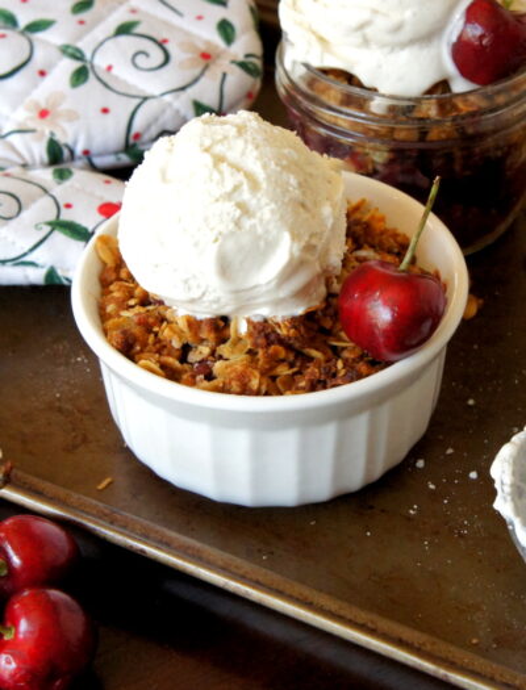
**Question:** The red cherry at pixel (392,304) — real length?
Options: 7 centimetres | 4 centimetres
**Answer:** 4 centimetres

**Question:** Do you know how wide the white ramekin at pixel (282,426) is?
Options: 21 centimetres | 8 centimetres | 5 centimetres | 13 centimetres
**Answer:** 8 centimetres

**Question:** Please tell me how long the oat crumble topping at pixel (259,342) is.
Options: 14 centimetres | 8 centimetres
**Answer:** 8 centimetres

**Question:** Let me know whether the scoop of vanilla ice cream at pixel (234,220) exceeds 3 centimetres in width.
Options: Yes | No
**Answer:** Yes

**Question:** Verify: width of the red cherry at pixel (392,304) > 4 centimetres?
Options: No | Yes
**Answer:** No

